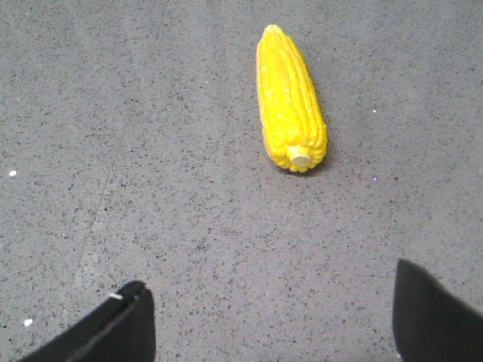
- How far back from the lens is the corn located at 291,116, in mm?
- 321 mm
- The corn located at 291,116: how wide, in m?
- 0.047 m
